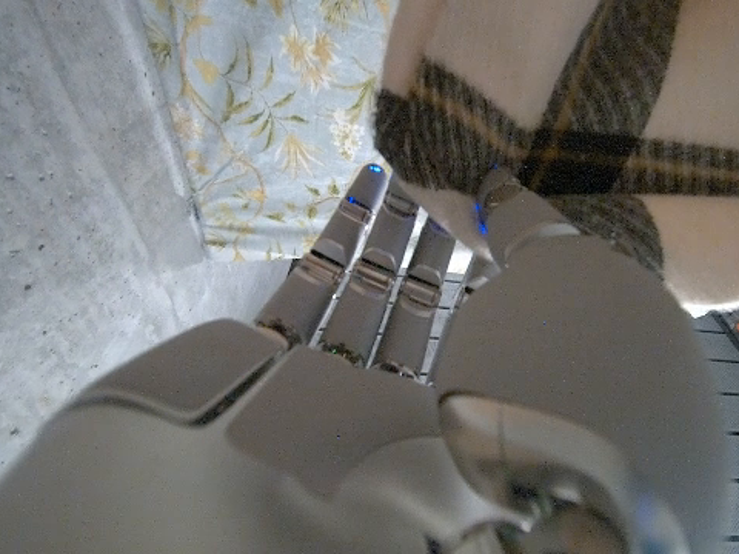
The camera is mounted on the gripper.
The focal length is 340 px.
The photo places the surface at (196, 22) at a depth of 680 millimetres.
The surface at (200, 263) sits 1045 millimetres from the camera.
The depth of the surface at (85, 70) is 633 millimetres.
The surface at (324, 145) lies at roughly 789 millimetres from the camera.
